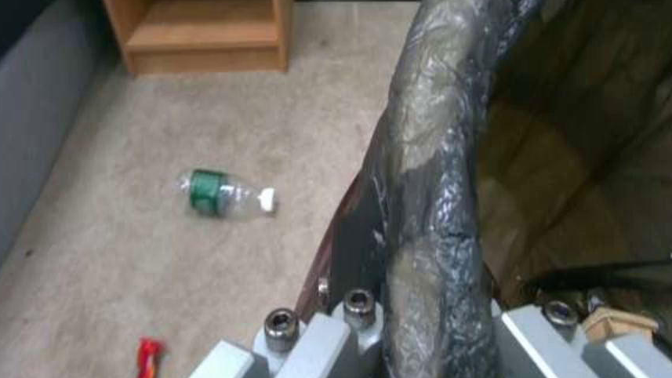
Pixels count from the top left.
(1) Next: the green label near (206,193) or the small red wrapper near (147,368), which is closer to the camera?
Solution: the small red wrapper
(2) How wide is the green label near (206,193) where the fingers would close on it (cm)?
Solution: 5.3 cm
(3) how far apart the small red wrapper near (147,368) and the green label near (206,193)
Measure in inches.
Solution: 9.1 in
